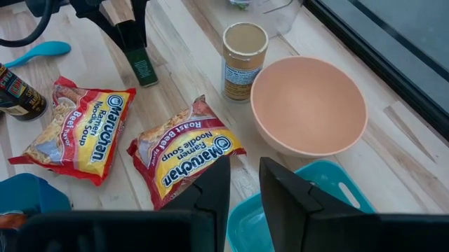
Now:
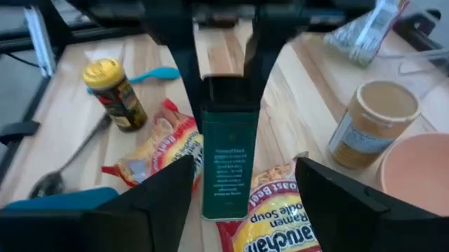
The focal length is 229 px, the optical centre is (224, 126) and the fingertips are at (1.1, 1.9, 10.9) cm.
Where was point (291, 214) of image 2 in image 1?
[193, 146]
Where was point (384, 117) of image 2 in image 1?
[243, 54]
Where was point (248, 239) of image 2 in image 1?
[163, 173]
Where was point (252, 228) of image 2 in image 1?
[165, 165]
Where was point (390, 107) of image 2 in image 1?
[249, 44]
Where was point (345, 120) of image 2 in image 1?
[223, 62]
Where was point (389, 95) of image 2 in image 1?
[248, 34]
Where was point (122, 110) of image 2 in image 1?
[11, 99]
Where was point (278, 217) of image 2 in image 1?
[183, 151]
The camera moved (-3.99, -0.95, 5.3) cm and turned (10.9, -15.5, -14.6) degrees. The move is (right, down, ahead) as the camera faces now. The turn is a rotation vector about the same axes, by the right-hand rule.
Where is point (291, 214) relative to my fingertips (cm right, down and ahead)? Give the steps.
In image 1: (193, 146)
Lens distortion: small
Corrected for the turn = (193, 146) rotated by (-10.9, 15.5, 14.6) degrees = (245, 190)
Shift in x = 245 - 291 = -46 px
Pixels from centre = 245 - 224 = 21 px
Depth = (focal length * move right - pixels from centre * move ahead) / shift = (229 * (-3.99) - 21 * 5.3) / (-46) = (-913.71 - 111.3) / (-46) = -1025.01 / (-46) = 22.3 cm
Right of the camera = (x - centre x) * depth / focal length = (291 - 224) * 22.3 / 229 = 6.5 cm
Down from the camera = (y - centre y) * depth / focal length = (214 - 126) * 22.3 / 229 = 8.6 cm
From the fingertips = (right, down, depth) - fingertips = (6.5, 8.6, 22.3) - (1.1, 1.9, 10.9) = (5.4, 6.7, 11.4) cm
Is that point where the fingertips would close? no
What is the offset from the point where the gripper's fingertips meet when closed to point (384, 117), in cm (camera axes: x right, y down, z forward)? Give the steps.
In image 1: (243, 54)
Lens distortion: small
Corrected for the turn = (243, 54) rotated by (-10.9, 15.5, 14.6) degrees = (319, 111)
Shift in x = 319 - 384 = -65 px
Pixels from centre = 319 - 224 = 95 px
Depth = (focal length * move right - pixels from centre * move ahead) / shift = (229 * (-3.99) - 95 * 5.3) / (-65) = (-913.71 - 503.5) / (-65) = -1417.21 / (-65) = 21.8 cm
Right of the camera ≈ 15.4 cm
Down from the camera ≈ -0.8 cm
From the fingertips = (right, down, depth) - fingertips = (15.4, -0.8, 21.8) - (1.1, 1.9, 10.9) = (14.3, -2.7, 10.9) cm
Is that point where the fingertips would close? no
